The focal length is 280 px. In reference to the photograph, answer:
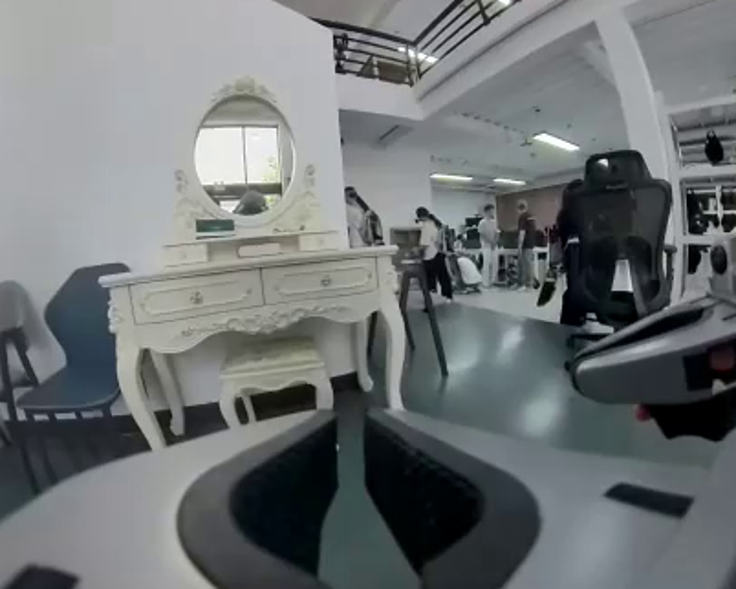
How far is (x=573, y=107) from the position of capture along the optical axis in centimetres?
267.7

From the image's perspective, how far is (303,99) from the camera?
103.9cm

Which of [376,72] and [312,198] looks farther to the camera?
[376,72]

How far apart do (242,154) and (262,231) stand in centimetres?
34.0

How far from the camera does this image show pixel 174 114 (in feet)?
2.661

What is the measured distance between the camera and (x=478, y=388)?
4.102 ft

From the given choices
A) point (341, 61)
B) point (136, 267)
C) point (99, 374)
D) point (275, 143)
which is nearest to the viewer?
point (99, 374)

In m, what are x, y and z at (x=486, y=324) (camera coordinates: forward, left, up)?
(2.206, -0.979, -0.256)

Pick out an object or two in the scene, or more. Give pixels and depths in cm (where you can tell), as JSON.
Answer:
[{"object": "cream stool", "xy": [273, 377], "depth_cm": 80.1}, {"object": "blue chair", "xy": [79, 352]}, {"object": "white dressing table", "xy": [255, 293], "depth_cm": 75.3}]

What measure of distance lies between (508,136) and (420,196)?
5.566 ft

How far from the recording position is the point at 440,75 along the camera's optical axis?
247.4 cm

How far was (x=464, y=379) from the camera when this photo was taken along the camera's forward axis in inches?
53.08

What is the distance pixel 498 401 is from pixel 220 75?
1.839m

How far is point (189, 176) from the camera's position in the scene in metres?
0.886

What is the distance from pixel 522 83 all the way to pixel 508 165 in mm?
2884

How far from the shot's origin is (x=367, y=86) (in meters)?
2.553

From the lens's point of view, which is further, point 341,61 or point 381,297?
point 341,61

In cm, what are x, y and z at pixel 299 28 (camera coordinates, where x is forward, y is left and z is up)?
(96.5, 31.1, 128.4)
